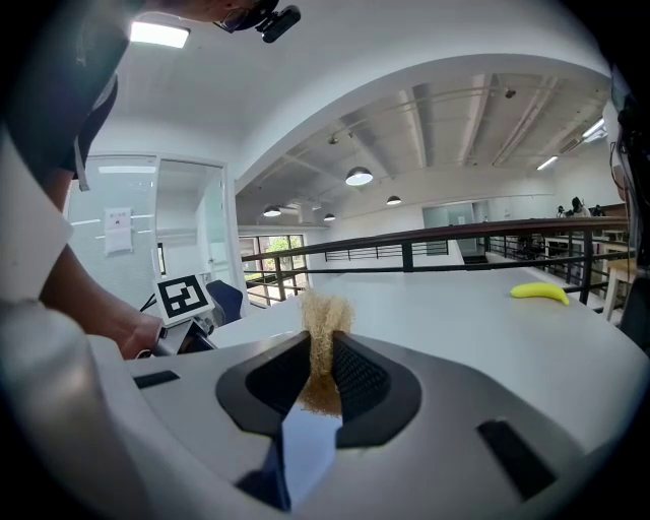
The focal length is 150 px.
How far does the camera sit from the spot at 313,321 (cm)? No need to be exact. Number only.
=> 11
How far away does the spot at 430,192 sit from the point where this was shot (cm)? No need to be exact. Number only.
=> 492
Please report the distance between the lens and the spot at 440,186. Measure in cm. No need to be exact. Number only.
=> 466
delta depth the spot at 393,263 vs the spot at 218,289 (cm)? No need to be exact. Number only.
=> 503
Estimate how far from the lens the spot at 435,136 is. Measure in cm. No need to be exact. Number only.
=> 312
